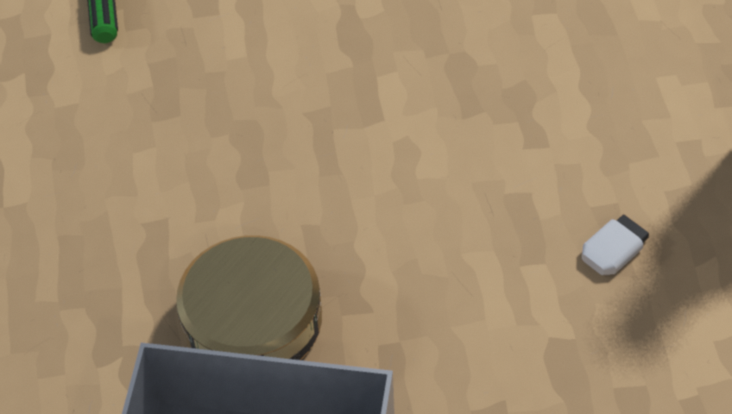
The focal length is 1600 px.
The surface at (222, 241) is at a depth of 38.0 in.
The distance between the lens and the can at (250, 299) is 36.9 in.
The distance separating the plug at (614, 245) and the surface at (368, 110) is roughly 7.6 in.
The surface at (116, 34) and the can at (250, 299) sit about 10.2 in from each other.
